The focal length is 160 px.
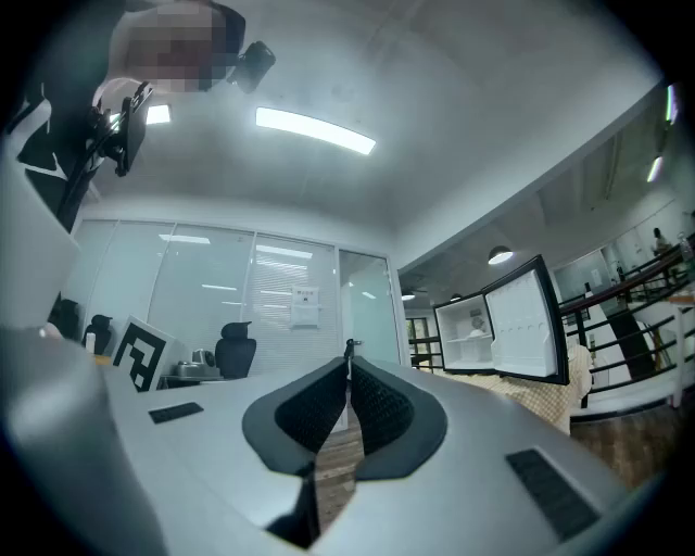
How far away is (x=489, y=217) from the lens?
57.47 inches

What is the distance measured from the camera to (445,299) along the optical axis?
192.47 inches

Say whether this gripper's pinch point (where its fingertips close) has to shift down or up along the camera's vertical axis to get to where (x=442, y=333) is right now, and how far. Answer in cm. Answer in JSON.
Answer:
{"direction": "down", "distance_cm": 33.4}

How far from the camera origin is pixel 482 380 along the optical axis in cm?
62.1

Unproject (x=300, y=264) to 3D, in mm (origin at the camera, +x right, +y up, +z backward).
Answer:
(-598, 171, -2021)

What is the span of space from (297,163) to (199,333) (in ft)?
8.227

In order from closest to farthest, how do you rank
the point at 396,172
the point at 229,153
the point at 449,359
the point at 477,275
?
the point at 449,359
the point at 229,153
the point at 396,172
the point at 477,275

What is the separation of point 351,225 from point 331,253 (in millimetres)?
678

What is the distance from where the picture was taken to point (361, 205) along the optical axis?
9.418ft

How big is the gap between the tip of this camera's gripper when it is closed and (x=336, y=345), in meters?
1.900

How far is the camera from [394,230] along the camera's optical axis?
295.6 cm

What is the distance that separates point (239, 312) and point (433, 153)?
3.508 meters

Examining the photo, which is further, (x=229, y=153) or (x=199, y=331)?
(x=229, y=153)

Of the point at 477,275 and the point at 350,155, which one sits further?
the point at 477,275

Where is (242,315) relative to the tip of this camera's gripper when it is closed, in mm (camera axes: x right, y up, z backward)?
(-1089, -339, -1419)

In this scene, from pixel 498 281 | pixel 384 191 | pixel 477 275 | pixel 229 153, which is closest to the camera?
pixel 498 281

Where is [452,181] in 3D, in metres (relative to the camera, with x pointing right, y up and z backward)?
(1.442, 1.327, -1.852)

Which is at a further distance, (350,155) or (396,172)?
(396,172)

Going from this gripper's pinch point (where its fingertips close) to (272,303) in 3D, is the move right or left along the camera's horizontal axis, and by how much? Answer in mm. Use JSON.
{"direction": "left", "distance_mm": 828}

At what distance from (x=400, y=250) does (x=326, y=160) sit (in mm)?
1875

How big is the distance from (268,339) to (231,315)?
1.513 ft

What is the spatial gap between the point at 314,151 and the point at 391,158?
120.3 centimetres

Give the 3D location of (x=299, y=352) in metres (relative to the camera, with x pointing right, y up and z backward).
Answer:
(-0.521, -0.800, -1.639)

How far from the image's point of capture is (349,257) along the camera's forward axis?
2473mm

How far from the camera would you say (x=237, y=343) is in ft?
3.565

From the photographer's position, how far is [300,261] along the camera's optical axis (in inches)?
80.22

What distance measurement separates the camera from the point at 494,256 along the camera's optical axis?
2.398m
